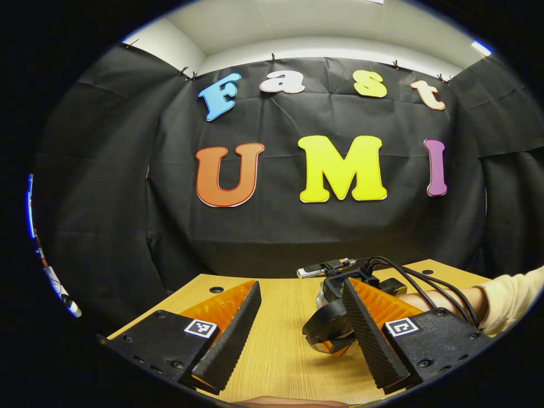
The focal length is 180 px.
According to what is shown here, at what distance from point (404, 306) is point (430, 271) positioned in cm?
72.5

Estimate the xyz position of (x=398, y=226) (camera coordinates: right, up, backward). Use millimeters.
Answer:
(503, -102, -598)

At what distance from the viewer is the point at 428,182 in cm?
57.1

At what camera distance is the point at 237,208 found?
2.242 ft

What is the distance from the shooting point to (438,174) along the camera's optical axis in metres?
0.556

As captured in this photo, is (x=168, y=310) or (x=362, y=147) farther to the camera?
(x=362, y=147)

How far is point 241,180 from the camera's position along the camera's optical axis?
695 mm

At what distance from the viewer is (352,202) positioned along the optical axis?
2.082 ft

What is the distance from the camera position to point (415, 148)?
59.0cm

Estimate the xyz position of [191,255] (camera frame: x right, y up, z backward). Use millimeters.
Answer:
(-358, -246, -703)

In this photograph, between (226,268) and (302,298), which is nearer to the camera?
(302,298)

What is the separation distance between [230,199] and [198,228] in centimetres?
19.0

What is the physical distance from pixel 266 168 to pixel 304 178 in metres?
0.150

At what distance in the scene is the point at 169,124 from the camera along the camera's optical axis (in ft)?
2.301

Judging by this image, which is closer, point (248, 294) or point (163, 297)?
point (248, 294)

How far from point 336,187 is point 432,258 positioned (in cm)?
63.0

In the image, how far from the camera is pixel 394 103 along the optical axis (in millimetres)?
633
